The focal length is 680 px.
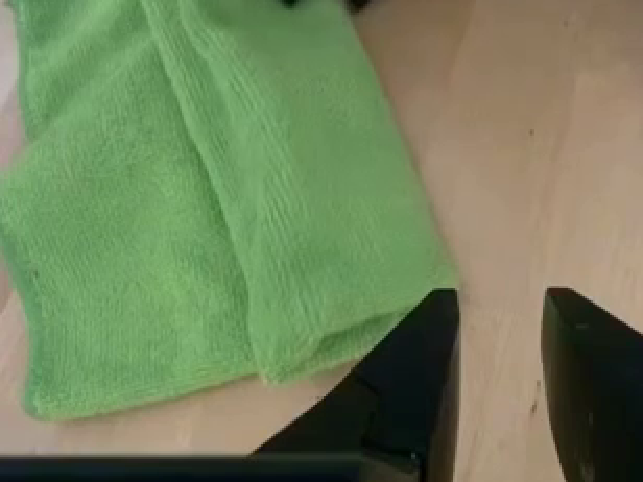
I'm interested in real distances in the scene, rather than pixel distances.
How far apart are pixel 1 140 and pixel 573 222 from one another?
23.7 cm

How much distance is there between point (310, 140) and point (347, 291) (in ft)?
0.186

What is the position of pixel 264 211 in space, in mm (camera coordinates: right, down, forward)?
(-18, -10, 235)

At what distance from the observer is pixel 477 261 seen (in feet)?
0.740

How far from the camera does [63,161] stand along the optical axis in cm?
28.9

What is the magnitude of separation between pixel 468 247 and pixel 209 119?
10.6 cm

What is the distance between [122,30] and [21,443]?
16.9 cm

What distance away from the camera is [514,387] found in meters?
0.209

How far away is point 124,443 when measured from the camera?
24.5 centimetres

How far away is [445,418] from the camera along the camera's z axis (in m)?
0.075

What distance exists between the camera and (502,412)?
0.208 meters

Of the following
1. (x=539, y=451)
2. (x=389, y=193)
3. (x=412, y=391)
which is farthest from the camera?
(x=389, y=193)

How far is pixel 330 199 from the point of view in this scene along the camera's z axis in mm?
236

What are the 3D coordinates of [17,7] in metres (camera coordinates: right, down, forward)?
(-0.137, -0.107, 0.328)

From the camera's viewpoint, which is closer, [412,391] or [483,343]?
[412,391]

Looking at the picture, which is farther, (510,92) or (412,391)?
(510,92)

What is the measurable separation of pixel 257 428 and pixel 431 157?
0.111 m

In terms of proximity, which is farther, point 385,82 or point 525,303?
point 385,82

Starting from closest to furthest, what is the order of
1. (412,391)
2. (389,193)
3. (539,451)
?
(412,391), (539,451), (389,193)

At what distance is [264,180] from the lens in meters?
0.238

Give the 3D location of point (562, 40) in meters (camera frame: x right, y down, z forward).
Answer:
(0.091, -0.076, 0.242)

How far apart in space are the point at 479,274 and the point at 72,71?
0.196 meters

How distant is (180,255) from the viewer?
260mm
